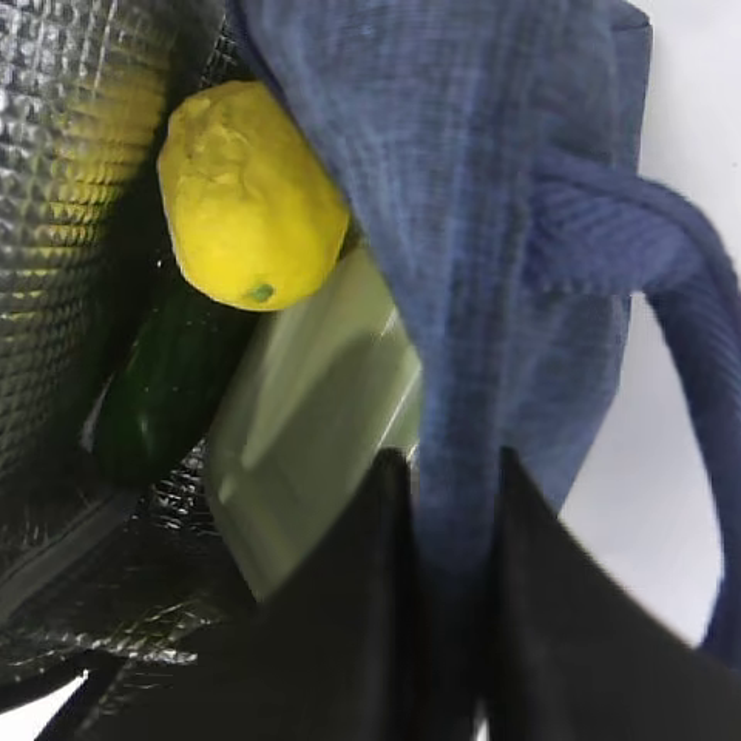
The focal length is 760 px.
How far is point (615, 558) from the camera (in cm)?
24.0
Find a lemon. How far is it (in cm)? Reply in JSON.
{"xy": [257, 215], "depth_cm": 19.7}
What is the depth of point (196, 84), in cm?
22.2
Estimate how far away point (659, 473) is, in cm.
23.3
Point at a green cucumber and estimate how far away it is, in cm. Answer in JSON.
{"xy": [161, 400], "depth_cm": 24.9}
